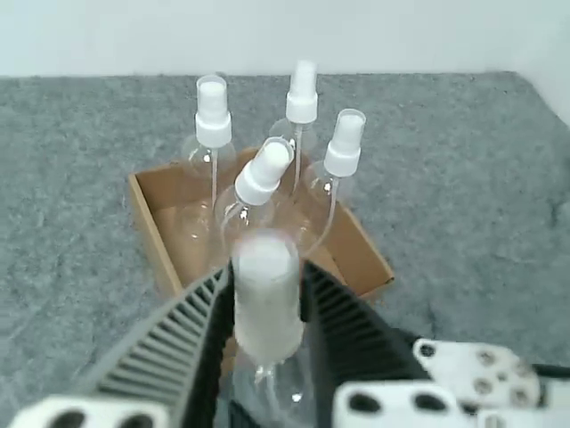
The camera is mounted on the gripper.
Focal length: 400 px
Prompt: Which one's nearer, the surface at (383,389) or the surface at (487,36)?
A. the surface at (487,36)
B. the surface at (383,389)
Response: B.

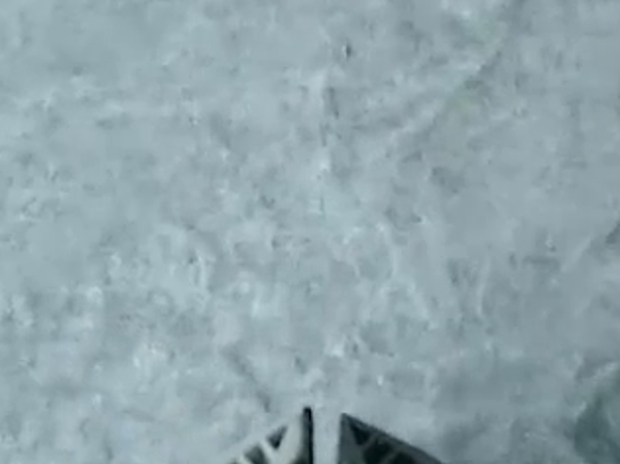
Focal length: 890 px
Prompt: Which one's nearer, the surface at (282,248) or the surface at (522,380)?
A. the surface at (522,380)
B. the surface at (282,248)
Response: A.

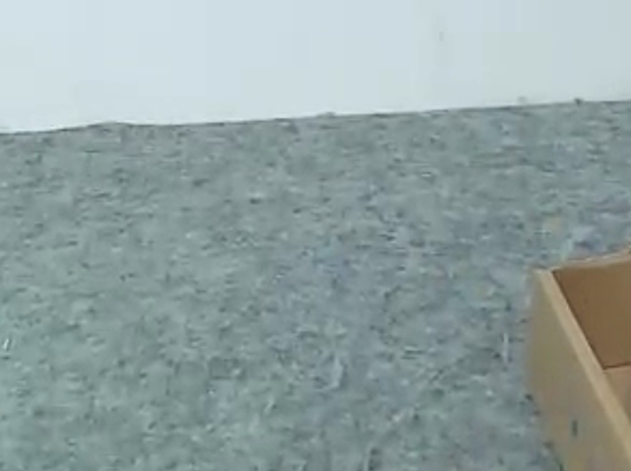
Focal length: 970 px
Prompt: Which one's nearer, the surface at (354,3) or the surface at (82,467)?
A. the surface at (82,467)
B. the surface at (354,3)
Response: A.

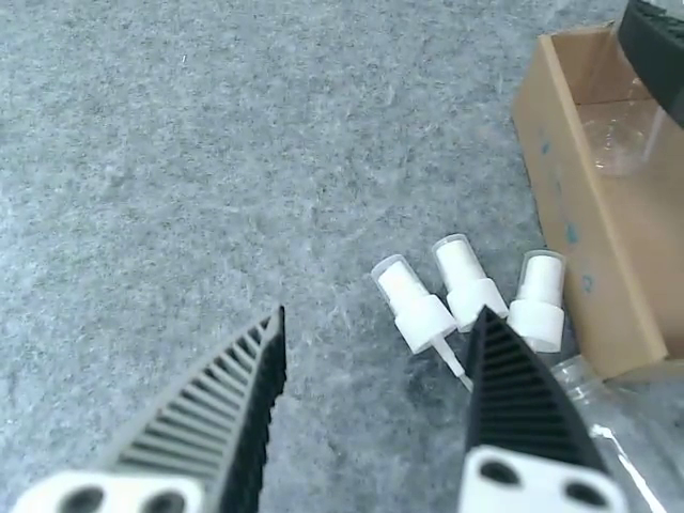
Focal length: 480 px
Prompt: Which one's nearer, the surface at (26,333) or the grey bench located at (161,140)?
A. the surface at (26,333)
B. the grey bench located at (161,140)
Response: A.

